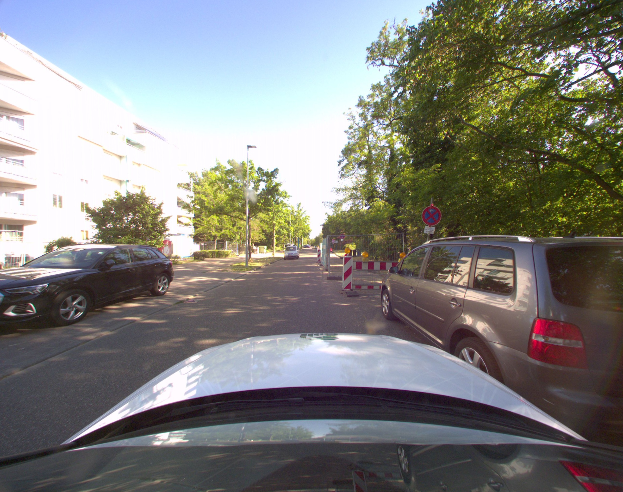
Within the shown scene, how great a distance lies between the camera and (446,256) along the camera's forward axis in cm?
297

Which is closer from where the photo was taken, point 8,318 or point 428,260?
point 428,260

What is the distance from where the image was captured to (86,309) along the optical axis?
4.97m

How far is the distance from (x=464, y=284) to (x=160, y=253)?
8341 millimetres

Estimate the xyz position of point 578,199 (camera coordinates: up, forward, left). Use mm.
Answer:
(1398, 7274, -8188)

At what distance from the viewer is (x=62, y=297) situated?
4511 mm

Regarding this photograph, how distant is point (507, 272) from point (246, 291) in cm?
737

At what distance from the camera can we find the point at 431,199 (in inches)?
334

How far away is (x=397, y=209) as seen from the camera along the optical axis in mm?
15868

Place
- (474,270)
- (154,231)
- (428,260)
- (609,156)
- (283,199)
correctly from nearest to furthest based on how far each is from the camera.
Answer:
1. (474,270)
2. (428,260)
3. (609,156)
4. (154,231)
5. (283,199)

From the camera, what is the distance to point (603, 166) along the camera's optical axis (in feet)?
18.3

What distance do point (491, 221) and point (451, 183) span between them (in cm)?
172

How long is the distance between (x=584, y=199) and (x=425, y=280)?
742cm

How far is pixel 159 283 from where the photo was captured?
7.24 meters

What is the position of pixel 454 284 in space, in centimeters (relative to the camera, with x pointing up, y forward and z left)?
(-44, 263, -156)

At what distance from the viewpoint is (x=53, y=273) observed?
4.52 m

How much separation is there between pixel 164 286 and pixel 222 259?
18.6 metres

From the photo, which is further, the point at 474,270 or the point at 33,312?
the point at 33,312

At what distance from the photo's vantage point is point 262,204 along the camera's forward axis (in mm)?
20663

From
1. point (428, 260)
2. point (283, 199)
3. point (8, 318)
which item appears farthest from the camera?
point (283, 199)

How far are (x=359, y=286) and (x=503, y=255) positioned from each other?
5.72 meters

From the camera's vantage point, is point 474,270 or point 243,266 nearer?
point 474,270

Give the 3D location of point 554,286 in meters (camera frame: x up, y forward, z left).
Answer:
(-0.31, 1.74, -1.78)
